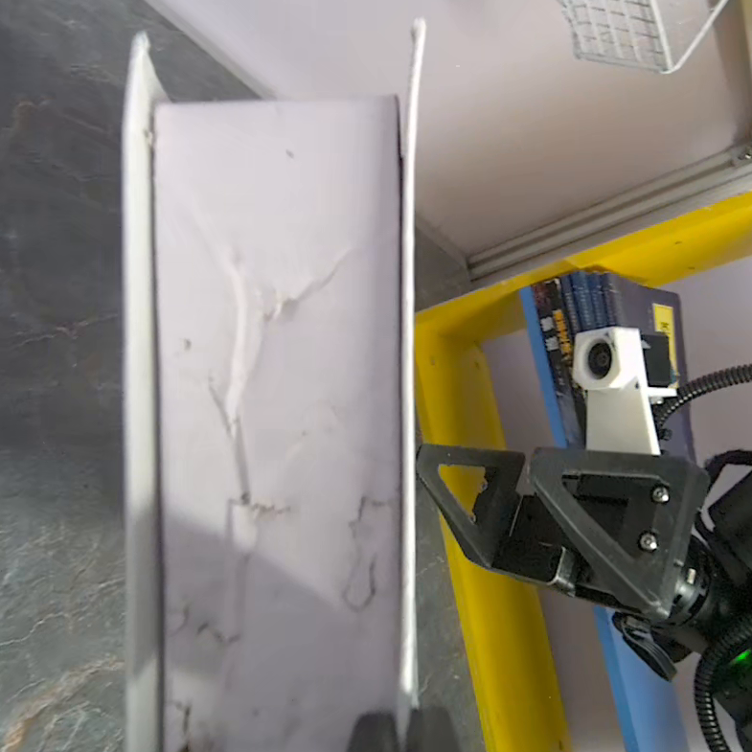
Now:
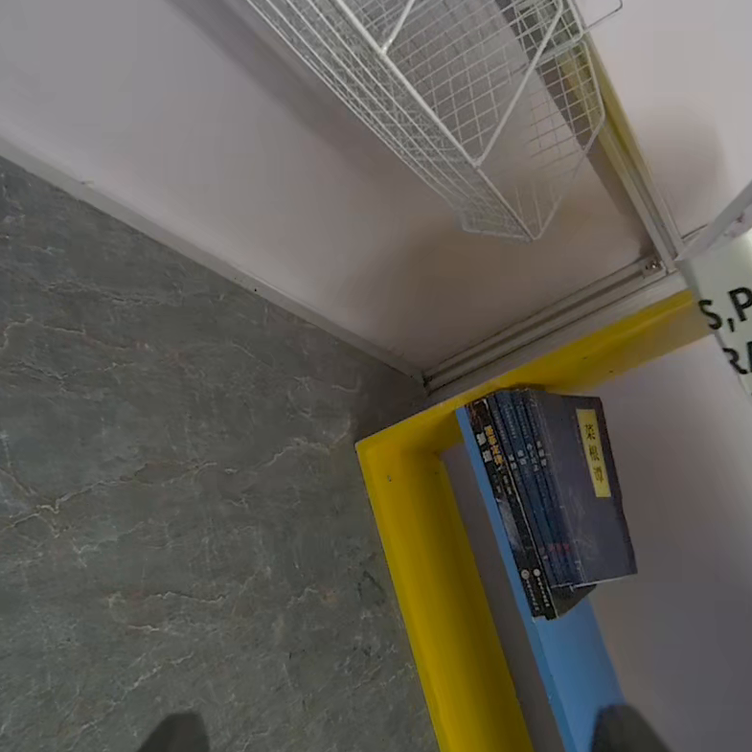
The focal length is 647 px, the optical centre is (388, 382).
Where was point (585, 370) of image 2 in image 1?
[668, 260]
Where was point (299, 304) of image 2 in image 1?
hidden
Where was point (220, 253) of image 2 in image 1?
[268, 75]
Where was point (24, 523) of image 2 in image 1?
[35, 344]
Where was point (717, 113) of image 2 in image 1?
out of view
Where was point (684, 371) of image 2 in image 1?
out of view
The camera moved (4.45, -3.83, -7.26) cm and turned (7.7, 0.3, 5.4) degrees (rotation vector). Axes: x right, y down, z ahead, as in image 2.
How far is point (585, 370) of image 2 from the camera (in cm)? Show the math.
Match in image 1: (668, 260)
Lens distortion: small, but non-square pixels can throw off triangulation
Depth ≈ 71.0 cm
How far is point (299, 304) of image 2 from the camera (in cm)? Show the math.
Match in image 1: hidden, so can't triangulate
Depth ≈ 76.6 cm
